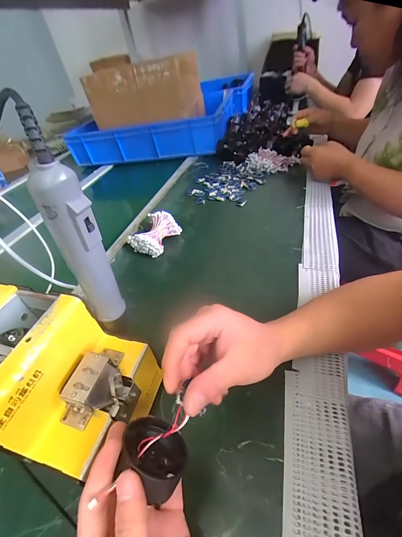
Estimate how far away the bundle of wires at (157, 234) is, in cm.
53.9
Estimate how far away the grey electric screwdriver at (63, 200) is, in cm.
22.1
